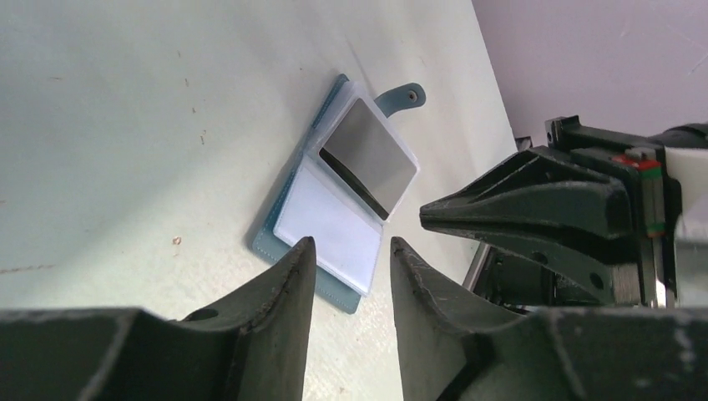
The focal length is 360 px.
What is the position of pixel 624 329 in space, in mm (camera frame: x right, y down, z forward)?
(24, 12, 32)

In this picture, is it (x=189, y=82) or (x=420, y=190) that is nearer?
(x=189, y=82)

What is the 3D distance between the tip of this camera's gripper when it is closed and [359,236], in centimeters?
12.0

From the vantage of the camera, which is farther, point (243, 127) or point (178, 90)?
point (243, 127)

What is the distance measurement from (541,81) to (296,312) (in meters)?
0.644

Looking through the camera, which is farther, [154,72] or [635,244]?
[154,72]

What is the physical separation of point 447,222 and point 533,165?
0.060m

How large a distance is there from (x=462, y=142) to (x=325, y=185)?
0.261 meters

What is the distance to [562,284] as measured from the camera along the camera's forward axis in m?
0.393

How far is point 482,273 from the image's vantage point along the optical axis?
442 mm

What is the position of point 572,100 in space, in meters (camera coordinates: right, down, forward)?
(0.363, -0.169, 0.596)

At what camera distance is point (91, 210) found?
15.7 centimetres

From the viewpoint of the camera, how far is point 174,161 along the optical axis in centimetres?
18.5

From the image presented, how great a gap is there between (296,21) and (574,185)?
21.1cm

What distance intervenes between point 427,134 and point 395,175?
0.393 feet

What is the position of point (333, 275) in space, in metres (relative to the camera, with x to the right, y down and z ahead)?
(-0.015, 0.050, 0.243)

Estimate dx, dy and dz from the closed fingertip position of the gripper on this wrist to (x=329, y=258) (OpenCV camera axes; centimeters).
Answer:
(-1.6, 2.0, 9.2)

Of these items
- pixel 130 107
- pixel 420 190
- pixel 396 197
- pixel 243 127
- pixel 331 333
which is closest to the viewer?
pixel 130 107

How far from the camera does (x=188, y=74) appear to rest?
195 millimetres

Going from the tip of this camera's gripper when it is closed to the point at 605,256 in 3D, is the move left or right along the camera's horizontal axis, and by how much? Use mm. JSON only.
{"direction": "right", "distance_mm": 110}

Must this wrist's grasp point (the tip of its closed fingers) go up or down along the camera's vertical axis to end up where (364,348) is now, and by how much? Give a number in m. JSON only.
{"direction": "down", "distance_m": 0.098}

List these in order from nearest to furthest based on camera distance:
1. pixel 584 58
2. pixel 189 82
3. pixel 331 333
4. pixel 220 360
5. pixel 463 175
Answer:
pixel 220 360 < pixel 189 82 < pixel 331 333 < pixel 463 175 < pixel 584 58

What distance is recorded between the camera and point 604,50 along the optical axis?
53.3 cm

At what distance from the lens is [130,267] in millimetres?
166

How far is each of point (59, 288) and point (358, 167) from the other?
0.181 metres

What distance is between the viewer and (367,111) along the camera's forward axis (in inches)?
10.44

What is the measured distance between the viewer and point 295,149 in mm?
246
